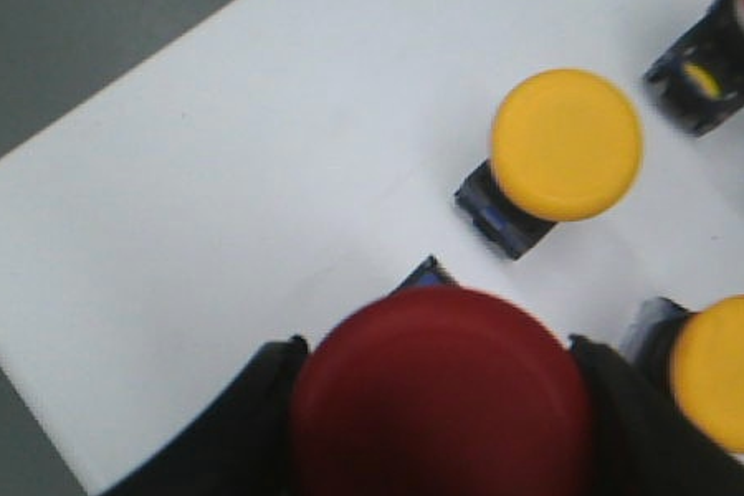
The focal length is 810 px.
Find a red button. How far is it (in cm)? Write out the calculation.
Position in the image: (442, 447)
Edges: (291, 450), (591, 450)
Apparent size = 591 - 291 = 300 px
True size ≈ 3.8 cm
Distance = focal length · true size / apparent size = 810 · 3.8 / 300 = 10.3 cm
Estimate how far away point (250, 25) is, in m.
0.275
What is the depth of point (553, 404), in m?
0.102
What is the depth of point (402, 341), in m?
0.103
